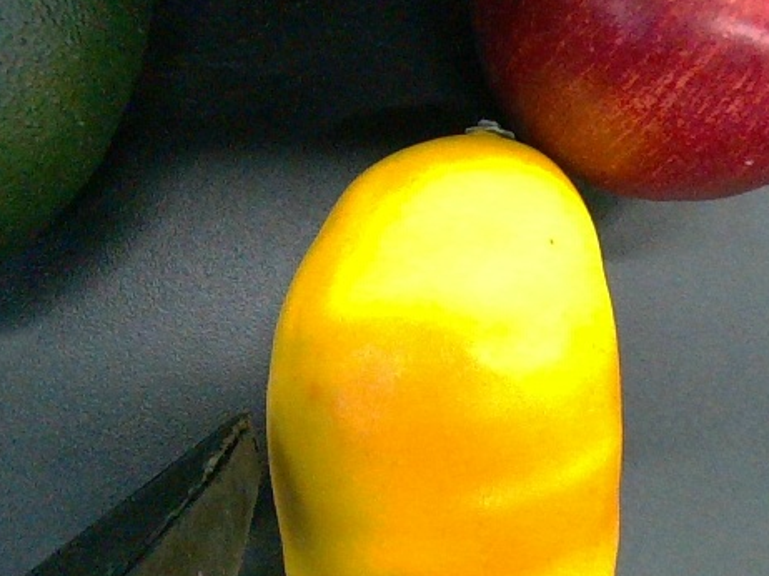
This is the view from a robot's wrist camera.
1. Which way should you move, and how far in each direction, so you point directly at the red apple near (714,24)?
0.9 inches right and 2.2 inches up
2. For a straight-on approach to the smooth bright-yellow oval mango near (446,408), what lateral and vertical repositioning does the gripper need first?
0.4 inches left and 0.4 inches up
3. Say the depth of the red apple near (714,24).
~3.3 inches
